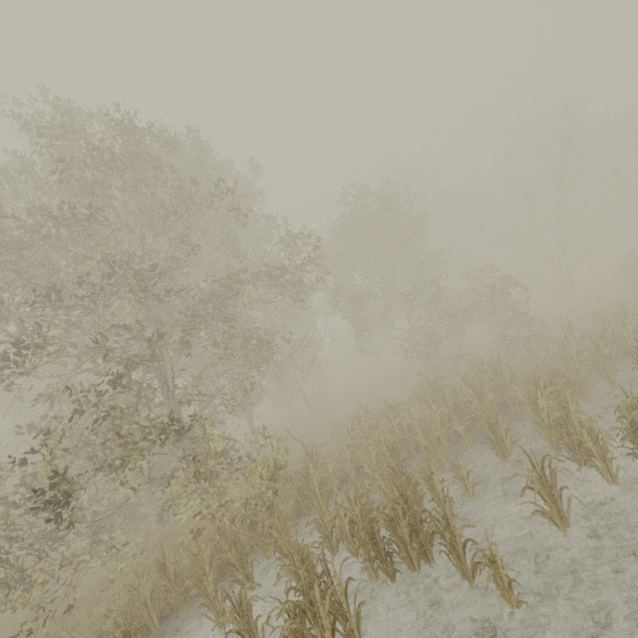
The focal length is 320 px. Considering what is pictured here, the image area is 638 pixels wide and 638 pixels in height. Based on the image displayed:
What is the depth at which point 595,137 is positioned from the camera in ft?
82.1

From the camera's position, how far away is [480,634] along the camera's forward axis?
5.01 metres

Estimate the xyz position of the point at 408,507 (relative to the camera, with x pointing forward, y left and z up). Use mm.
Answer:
(6484, -1814, -3840)

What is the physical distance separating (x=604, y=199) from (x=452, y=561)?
3271 cm

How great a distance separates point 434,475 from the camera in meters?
6.96

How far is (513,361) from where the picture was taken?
14.9 m

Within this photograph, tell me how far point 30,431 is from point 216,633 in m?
7.13

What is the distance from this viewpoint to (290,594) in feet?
24.2

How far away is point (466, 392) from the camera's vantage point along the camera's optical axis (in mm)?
10797

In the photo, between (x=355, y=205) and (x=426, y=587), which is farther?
(x=355, y=205)

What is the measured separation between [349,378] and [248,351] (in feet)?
63.2

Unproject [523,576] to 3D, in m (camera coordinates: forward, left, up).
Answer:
(5.59, -3.59, -4.51)

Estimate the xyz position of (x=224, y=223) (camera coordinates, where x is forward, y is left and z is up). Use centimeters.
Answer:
(1420, 419, 424)

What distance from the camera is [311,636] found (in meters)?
4.84

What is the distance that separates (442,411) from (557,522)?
16.9ft

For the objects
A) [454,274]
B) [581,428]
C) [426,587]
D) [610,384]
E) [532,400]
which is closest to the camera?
[426,587]

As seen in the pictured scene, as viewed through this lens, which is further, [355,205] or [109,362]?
[355,205]

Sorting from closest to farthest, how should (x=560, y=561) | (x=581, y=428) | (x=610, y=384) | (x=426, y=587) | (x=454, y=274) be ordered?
(x=560, y=561) < (x=426, y=587) < (x=581, y=428) < (x=610, y=384) < (x=454, y=274)

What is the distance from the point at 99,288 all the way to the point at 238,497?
9945 millimetres

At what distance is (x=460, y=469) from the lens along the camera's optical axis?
7.77 m

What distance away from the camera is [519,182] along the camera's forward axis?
21.1m

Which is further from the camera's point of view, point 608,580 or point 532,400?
point 532,400
